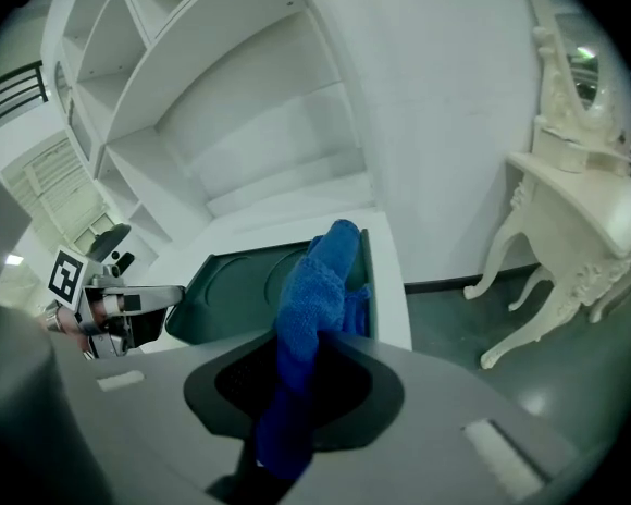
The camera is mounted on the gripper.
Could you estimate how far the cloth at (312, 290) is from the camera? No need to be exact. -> Close to 9 centimetres.
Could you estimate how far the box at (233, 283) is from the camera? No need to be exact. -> Close to 19 centimetres.
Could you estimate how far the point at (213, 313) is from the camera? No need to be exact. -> Close to 17 centimetres.
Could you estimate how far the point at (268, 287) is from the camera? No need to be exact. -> Close to 17 centimetres.
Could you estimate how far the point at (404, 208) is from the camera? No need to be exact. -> Close to 58 centimetres.
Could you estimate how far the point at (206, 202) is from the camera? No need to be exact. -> Close to 65 centimetres.
